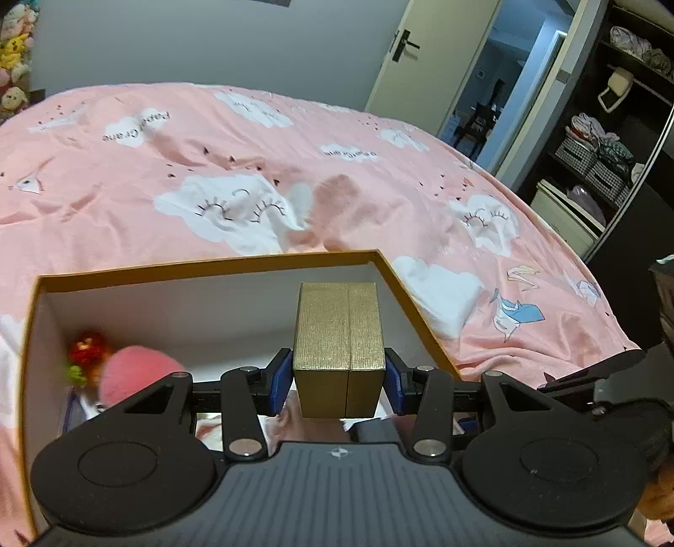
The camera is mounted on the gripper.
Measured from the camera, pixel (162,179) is 382 millimetres away.
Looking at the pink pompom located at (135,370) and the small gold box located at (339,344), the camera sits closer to the small gold box.
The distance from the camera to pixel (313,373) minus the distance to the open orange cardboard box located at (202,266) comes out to -87 millimetres.
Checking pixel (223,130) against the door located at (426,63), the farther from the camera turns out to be the door located at (426,63).
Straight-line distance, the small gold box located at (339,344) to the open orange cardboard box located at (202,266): 133 millimetres.
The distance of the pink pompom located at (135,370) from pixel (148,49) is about 1946 millimetres.
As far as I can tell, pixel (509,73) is 3985 millimetres from the camera.
